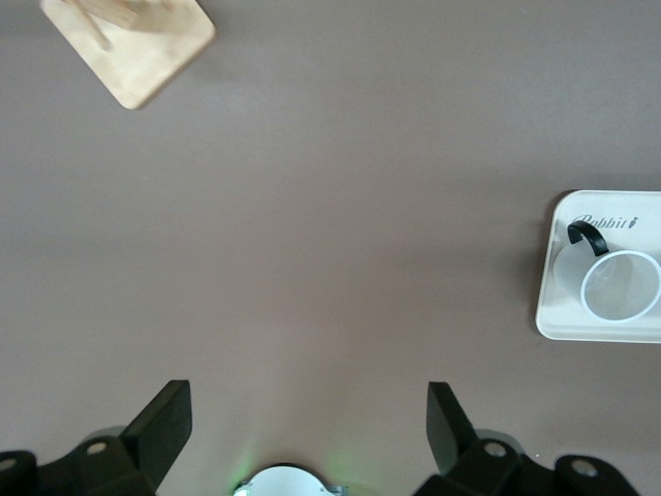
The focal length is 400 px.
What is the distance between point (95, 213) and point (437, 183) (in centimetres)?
49.1

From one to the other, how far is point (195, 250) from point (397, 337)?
12.93 inches

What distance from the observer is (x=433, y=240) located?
0.565 m

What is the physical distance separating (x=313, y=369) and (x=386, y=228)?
0.253 meters

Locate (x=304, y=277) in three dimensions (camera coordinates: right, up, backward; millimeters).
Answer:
(-44, -37, -591)

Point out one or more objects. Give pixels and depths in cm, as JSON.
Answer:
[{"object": "cup", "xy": [619, 288], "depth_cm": 54.0}]

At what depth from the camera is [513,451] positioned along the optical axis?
107 mm

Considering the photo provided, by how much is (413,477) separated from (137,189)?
64.6cm

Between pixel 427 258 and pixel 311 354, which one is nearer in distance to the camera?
pixel 427 258

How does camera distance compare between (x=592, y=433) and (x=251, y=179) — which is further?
(x=592, y=433)

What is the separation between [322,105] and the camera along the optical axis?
522mm

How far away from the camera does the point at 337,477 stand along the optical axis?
27.38 inches

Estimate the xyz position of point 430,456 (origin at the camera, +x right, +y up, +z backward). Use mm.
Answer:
(162, -344, -671)

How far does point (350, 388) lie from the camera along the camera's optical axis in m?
0.641

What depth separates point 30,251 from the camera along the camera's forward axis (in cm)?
60.2

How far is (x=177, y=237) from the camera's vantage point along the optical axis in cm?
58.4

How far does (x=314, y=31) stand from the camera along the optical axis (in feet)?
1.632

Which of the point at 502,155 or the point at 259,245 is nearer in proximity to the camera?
the point at 502,155
